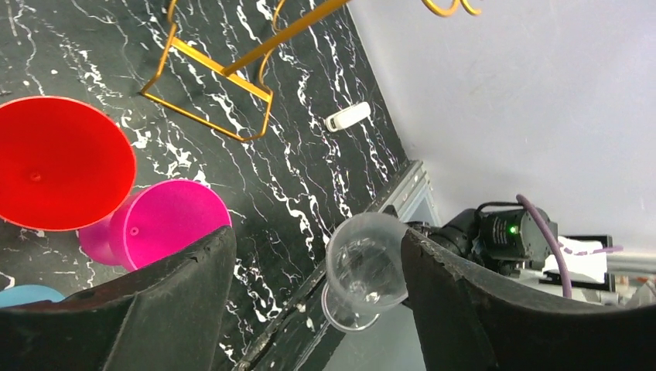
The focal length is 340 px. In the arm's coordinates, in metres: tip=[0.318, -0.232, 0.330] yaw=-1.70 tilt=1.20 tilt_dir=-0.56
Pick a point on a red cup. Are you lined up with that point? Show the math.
Red cup: at (66, 154)
Going straight down, the gripper lands at: (107, 229)
Gap right in the image ≈ -0.059 m
Gap up in the image ≈ 0.058 m
Image right, in the arm's axes = (cos(yaw), sin(yaw)) = (cos(-1.70), sin(-1.70)) = (-0.129, -0.992)
Image up, in the arm's axes = (-sin(yaw), cos(yaw)) = (0.992, -0.129)
Move = gap right · image right + gap up · image up = -0.059 · (-0.129, -0.992) + 0.058 · (0.992, -0.129) = (0.065, 0.051) m
Goal = tip + move = (0.318, -0.232) + (0.065, 0.051) = (0.383, -0.181) m
Length of the move = √(0.065² + 0.051²) = 0.083 m
Lined up (within 0.02 m)? 0.083 ≥ 0.02, so no
